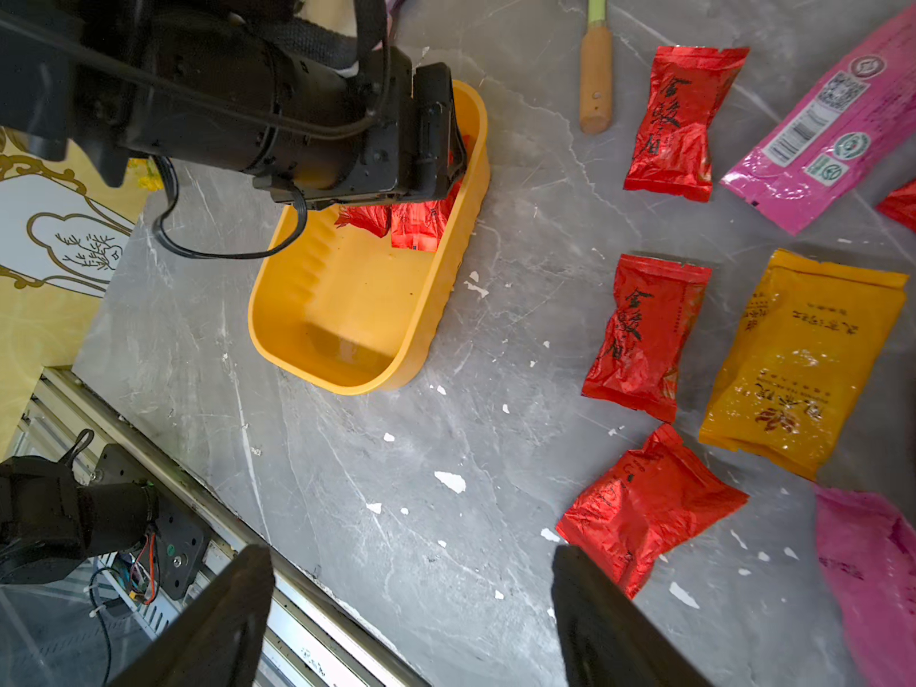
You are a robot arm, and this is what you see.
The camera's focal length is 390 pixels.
the pink sachet located at column 849, row 106 left/right of gripper:
right
vertical aim offset for the pink sachet located at column 849, row 106, gripper frame:
up by 104 mm
camera-to-red sachet located at column 693, row 77 distance:
259 mm
